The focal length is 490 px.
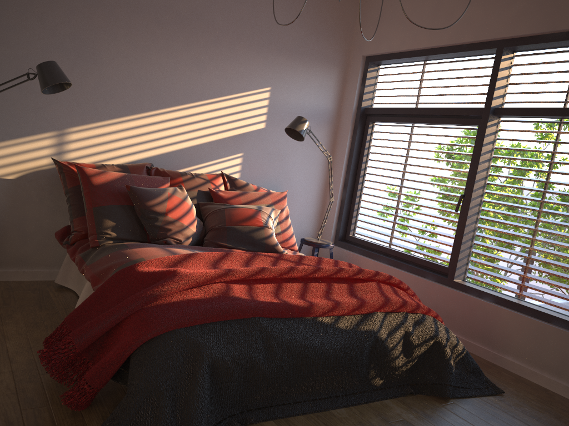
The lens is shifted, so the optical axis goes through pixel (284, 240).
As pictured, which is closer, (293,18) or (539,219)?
(539,219)

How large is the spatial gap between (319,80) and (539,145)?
2.21 m

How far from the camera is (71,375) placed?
7.38ft

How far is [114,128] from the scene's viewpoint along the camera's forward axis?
12.9ft

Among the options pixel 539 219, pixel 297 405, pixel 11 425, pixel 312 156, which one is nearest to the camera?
pixel 11 425

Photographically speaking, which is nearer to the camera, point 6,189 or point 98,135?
point 6,189

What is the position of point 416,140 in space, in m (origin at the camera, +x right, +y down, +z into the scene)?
(1.21, -0.91, 4.51)

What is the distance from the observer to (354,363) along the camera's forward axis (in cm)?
261

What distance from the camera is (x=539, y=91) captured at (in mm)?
3574

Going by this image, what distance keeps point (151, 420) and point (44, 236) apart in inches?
96.8

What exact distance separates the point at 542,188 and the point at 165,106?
3005 mm

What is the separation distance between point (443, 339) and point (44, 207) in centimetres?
305

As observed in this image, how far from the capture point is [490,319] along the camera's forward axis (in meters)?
3.64

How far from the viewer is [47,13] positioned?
3522 mm

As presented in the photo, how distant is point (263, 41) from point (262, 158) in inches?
41.7

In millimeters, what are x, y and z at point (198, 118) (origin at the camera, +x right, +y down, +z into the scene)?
(-751, -1066, 4307)

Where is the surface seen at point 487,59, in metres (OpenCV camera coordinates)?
(1.62, -1.45, 3.94)

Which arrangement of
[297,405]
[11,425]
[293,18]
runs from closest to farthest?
1. [11,425]
2. [297,405]
3. [293,18]

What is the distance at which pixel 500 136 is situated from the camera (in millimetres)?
3813

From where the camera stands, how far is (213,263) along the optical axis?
9.11 ft

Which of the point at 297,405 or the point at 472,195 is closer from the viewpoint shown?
the point at 297,405

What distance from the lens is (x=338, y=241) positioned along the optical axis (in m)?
5.17

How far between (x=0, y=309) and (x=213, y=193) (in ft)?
5.68
